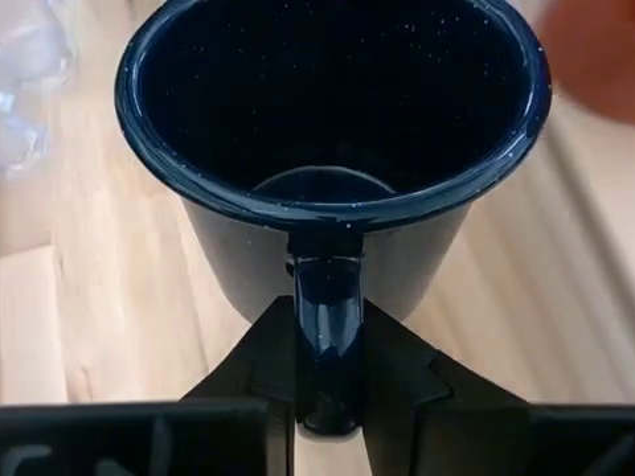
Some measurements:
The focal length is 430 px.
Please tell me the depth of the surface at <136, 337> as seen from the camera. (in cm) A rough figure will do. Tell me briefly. In camera coordinates, the surface at <136, 337> has a depth of 28cm.
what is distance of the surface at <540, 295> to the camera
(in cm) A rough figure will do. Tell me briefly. From the lens, the surface at <540, 295> is about 30cm away.
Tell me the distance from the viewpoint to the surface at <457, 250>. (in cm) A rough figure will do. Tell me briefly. The surface at <457, 250> has a depth from the camera of 31cm.
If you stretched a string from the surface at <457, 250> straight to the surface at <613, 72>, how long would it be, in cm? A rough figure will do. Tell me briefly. From the surface at <457, 250> to the surface at <613, 72> it is 16cm.
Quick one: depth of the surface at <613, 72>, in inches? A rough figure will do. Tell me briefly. From where the picture was taken, the surface at <613, 72> is about 6in away.
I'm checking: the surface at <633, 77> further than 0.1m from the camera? Yes.
